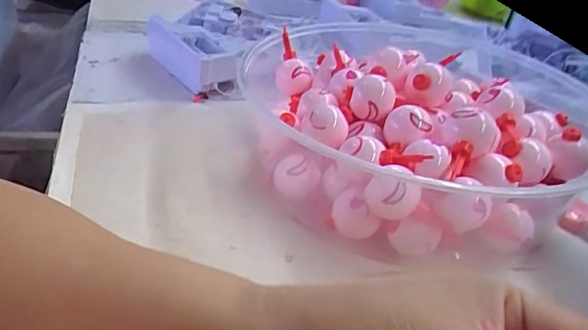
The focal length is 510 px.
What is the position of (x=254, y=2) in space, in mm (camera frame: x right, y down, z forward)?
(-71, -287, 915)

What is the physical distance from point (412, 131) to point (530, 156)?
3.46 inches

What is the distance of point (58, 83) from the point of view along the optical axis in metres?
1.078

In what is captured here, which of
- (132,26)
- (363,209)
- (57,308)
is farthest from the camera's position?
(132,26)

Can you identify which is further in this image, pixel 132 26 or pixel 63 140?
pixel 132 26

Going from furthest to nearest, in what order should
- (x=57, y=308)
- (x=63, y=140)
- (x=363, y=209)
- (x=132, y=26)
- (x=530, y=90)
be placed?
1. (x=132, y=26)
2. (x=530, y=90)
3. (x=63, y=140)
4. (x=363, y=209)
5. (x=57, y=308)

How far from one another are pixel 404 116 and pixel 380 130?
0.068 ft

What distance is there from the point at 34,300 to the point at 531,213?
31.8cm

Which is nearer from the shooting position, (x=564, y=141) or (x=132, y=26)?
(x=564, y=141)

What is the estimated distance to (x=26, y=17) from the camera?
4.946 feet

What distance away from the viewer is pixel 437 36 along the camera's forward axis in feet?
2.278

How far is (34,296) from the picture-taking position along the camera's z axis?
7.52 inches

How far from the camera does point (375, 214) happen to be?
13.30 inches

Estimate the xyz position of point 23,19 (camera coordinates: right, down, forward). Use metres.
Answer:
(-0.810, -0.437, 1.498)

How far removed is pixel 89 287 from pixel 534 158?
31.7cm

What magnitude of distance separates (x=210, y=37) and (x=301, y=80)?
0.502 feet

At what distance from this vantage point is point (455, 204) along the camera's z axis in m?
0.332

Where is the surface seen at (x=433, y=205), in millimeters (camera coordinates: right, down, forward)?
(88, 26, 331)

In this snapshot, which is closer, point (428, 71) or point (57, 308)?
point (57, 308)

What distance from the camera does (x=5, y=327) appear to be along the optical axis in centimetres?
19.3

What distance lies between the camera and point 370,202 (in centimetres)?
33.1

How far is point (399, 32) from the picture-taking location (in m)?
0.649

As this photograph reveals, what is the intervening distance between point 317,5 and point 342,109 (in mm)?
452
